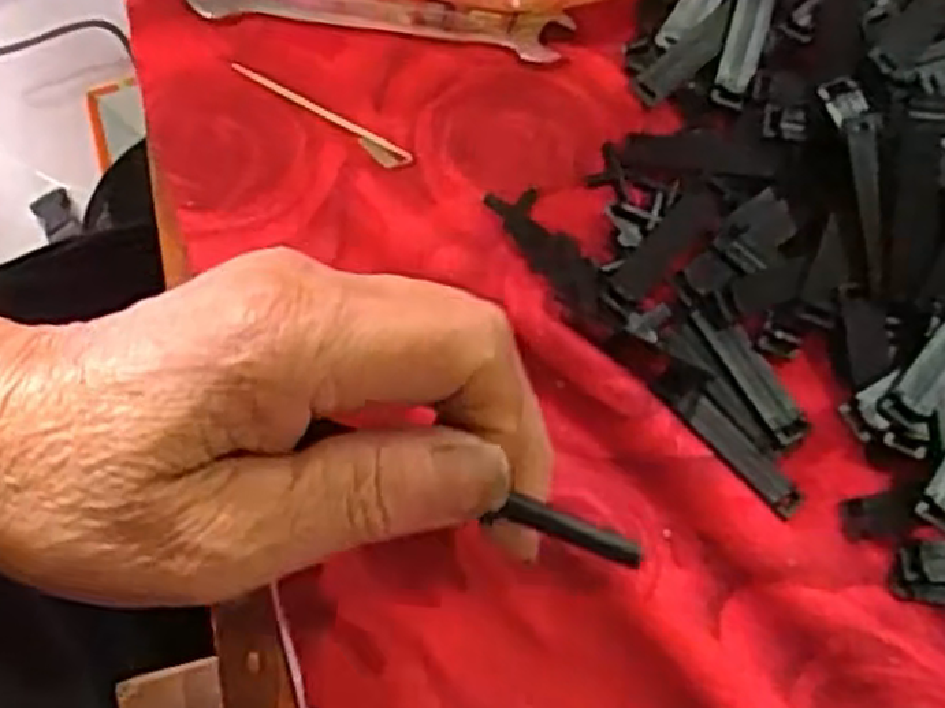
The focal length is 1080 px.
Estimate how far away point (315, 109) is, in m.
0.319
